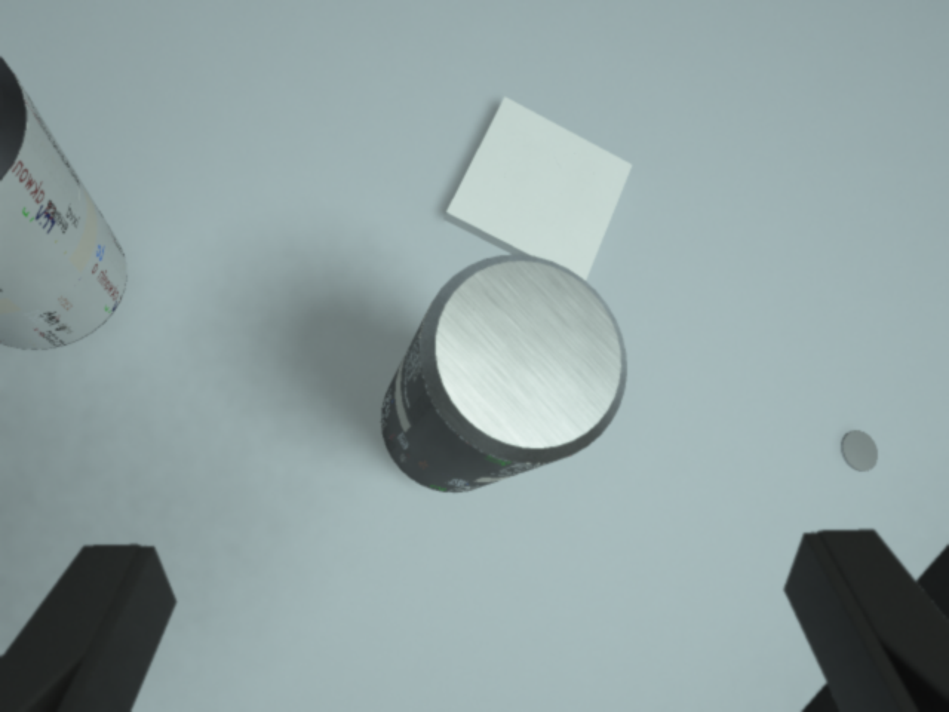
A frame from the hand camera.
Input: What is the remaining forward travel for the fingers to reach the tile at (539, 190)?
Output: about 26.9 cm
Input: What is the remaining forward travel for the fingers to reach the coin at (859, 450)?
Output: about 20.2 cm
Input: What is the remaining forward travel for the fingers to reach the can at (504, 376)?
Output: about 9.1 cm
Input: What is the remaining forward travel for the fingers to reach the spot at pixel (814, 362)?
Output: about 23.7 cm
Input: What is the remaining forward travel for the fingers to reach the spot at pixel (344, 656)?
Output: about 9.5 cm
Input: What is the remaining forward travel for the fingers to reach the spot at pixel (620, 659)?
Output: about 10.8 cm
